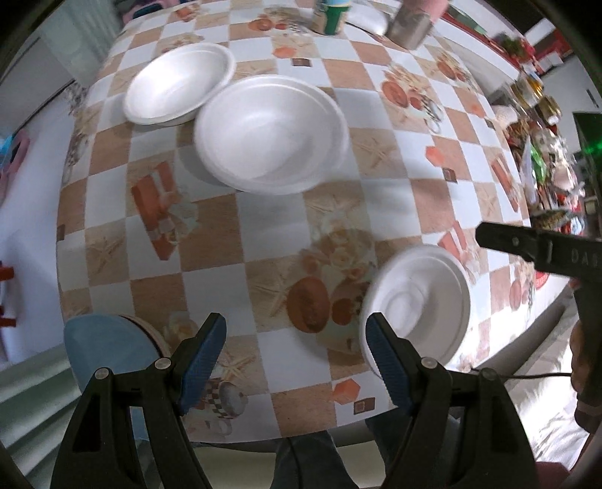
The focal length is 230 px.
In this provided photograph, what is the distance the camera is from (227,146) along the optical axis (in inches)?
8.31

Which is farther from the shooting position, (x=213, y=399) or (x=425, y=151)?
(x=425, y=151)

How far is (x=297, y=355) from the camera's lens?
0.207m

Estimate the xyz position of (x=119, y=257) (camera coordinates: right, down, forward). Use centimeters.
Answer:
(-18.5, 0.2, 19.1)

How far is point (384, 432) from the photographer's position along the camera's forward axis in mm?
288

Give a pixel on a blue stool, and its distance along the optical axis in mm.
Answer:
(108, 345), 142 mm

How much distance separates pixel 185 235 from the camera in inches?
7.98

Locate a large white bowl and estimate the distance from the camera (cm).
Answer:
(270, 131), 21.8 cm

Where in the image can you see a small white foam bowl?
(422, 305)

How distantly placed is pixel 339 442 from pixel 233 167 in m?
0.953

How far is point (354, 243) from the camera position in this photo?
8.72 inches

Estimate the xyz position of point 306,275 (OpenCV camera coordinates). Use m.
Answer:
(0.010, 0.018, 0.214)

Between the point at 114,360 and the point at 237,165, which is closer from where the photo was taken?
the point at 114,360

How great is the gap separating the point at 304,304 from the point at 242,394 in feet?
0.370

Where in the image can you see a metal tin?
(410,26)

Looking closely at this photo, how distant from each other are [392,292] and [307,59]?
1.045 ft

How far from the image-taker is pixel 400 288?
0.220 meters

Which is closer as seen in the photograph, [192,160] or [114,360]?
[114,360]

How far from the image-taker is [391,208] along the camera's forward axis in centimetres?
22.9

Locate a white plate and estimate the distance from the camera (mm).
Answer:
(179, 83), 206 mm

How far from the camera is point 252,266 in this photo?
0.684 ft

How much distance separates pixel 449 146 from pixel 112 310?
47.3 centimetres
